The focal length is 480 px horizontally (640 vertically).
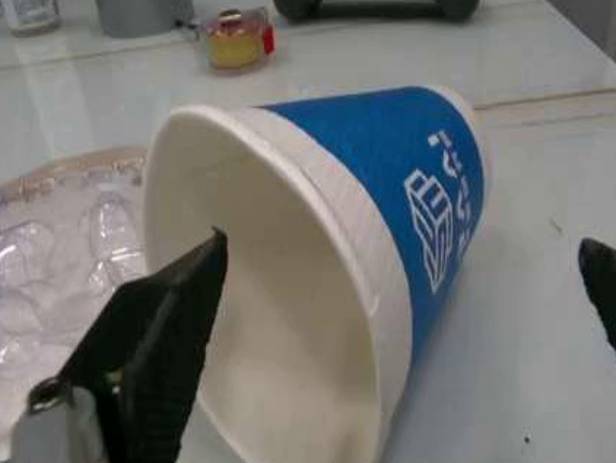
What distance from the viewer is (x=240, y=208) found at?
0.495 ft

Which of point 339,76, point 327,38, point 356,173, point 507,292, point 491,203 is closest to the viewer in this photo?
point 356,173

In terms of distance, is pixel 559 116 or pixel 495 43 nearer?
pixel 559 116

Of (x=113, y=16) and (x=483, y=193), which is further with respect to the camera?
(x=113, y=16)

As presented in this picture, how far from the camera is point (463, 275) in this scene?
0.652 ft

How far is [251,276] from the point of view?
15.5 cm

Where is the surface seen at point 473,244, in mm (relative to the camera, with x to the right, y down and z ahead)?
(77, 5, 213)

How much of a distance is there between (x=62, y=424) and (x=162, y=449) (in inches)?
0.81

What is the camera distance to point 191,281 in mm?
105

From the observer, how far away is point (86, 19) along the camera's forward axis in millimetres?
588

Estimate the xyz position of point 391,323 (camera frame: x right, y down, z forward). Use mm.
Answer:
(20, 16, 108)

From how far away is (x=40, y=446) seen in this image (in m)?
0.071

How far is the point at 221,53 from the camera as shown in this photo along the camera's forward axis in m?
0.399

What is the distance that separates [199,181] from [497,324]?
116mm

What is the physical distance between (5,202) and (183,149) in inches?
7.49

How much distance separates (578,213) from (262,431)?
0.172 m

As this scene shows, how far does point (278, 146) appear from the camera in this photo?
0.109m

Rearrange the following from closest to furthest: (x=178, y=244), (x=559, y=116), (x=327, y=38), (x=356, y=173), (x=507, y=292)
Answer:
1. (x=356, y=173)
2. (x=178, y=244)
3. (x=507, y=292)
4. (x=559, y=116)
5. (x=327, y=38)

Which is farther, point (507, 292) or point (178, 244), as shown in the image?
point (507, 292)

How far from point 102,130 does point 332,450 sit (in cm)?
27.9

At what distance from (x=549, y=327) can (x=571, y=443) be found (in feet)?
0.136

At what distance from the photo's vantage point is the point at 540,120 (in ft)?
0.968

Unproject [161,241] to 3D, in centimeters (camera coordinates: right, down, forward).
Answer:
(-4.5, 0.3, 15.1)
